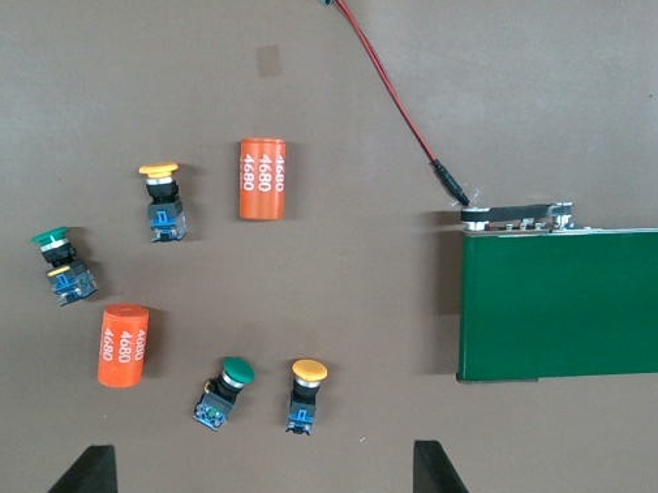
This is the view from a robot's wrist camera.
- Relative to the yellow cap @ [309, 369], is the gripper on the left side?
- yes
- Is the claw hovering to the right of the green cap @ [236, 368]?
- yes
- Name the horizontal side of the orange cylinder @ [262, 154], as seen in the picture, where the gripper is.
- right
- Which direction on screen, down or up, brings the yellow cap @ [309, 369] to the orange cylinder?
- up
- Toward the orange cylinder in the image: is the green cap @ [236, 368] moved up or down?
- up
